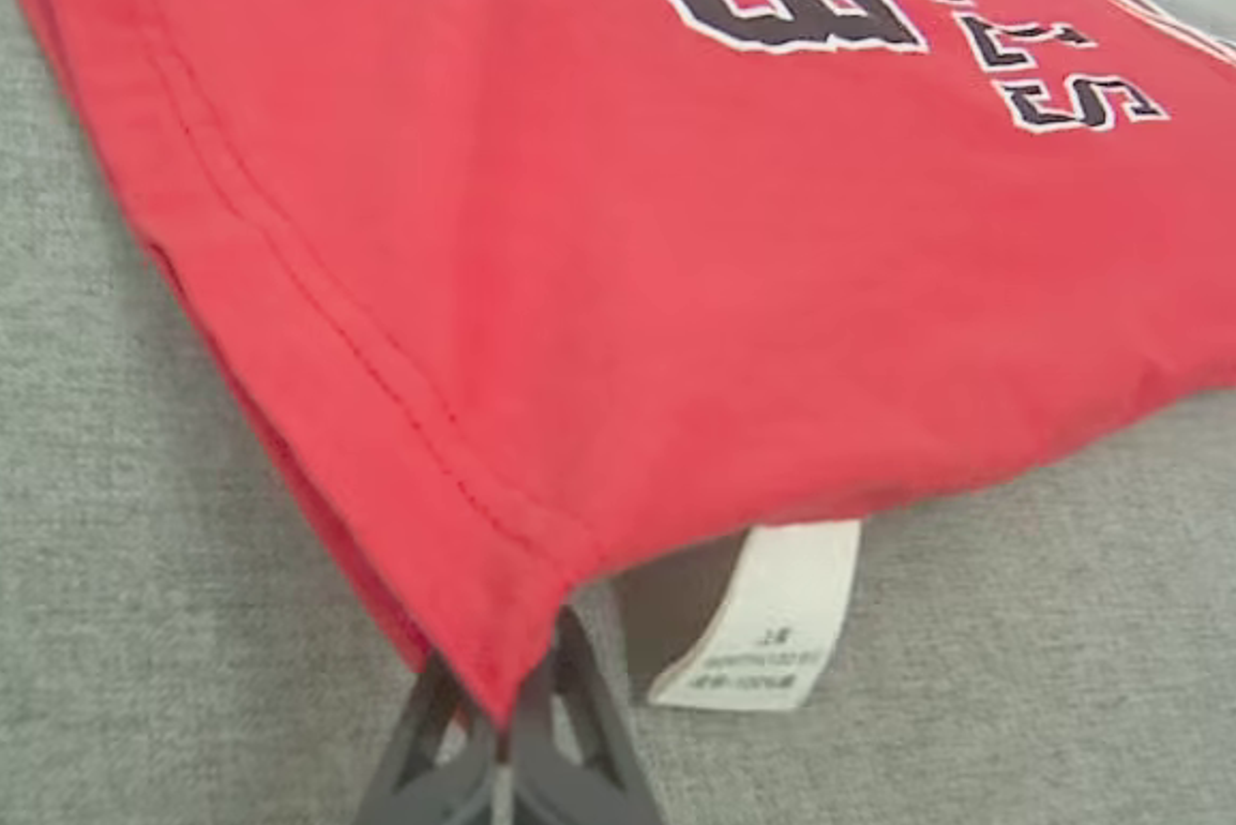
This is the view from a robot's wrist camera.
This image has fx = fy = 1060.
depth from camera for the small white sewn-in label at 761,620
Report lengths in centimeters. 13.9
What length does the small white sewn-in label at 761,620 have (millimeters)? 31
